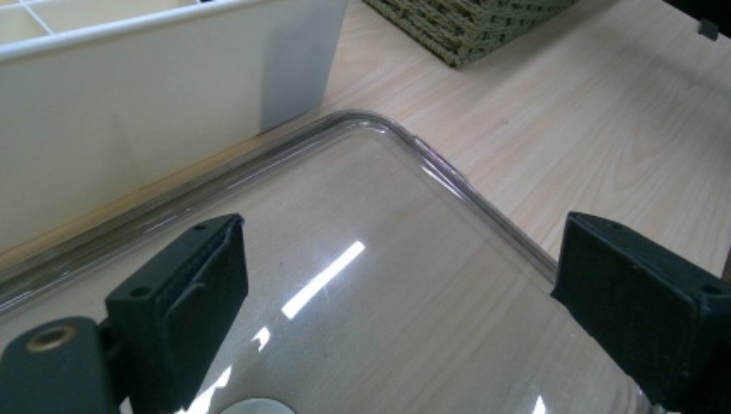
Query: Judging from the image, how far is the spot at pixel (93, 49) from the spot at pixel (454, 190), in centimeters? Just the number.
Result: 16.0
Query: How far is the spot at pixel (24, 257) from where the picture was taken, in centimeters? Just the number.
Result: 13.3
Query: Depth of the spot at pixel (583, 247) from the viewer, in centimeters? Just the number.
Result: 8.1
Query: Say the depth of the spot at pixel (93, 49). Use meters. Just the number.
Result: 0.100
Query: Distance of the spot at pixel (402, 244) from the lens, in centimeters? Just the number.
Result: 17.4
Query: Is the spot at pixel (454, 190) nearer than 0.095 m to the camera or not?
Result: no
